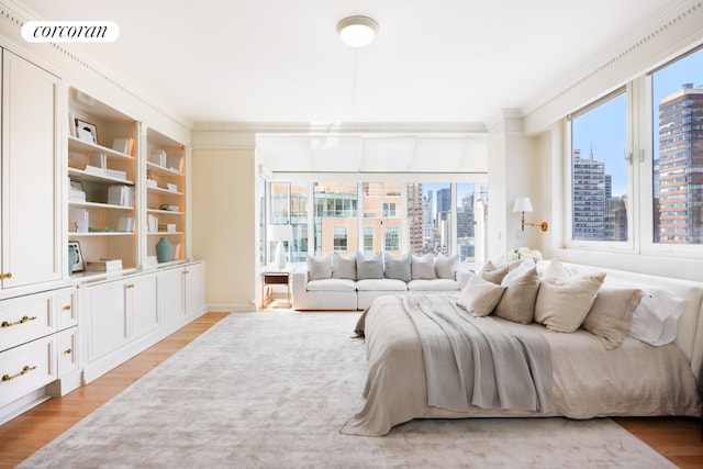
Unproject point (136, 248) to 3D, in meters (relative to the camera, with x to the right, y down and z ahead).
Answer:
(-2.36, 0.16, 3.78)

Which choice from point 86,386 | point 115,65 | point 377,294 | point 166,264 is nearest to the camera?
point 86,386

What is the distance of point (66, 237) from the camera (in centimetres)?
272

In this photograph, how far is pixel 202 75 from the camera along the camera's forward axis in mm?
3488

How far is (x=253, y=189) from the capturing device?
16.8 feet

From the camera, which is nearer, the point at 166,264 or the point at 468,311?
the point at 468,311

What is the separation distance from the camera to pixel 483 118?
15.7 feet

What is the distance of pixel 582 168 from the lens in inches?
151

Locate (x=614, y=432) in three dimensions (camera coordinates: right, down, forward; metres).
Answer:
(1.56, 1.17, 2.04)

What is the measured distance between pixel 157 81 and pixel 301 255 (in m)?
3.65

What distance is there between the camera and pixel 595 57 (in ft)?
10.4

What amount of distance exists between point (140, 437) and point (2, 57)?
8.36 feet

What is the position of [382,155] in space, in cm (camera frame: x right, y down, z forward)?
(56, -142, 616)

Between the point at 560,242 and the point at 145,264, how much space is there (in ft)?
15.8

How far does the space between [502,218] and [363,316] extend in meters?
2.35

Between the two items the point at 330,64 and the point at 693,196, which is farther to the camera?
the point at 330,64

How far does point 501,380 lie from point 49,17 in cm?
398

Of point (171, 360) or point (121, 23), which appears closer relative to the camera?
point (121, 23)

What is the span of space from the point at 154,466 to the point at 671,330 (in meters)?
3.13

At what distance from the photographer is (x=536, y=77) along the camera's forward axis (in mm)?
3594

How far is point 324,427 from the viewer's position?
6.82 feet

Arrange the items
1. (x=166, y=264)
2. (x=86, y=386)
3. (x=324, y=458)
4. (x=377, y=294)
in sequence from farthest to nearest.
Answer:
(x=377, y=294)
(x=166, y=264)
(x=86, y=386)
(x=324, y=458)

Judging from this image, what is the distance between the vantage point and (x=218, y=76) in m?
3.52
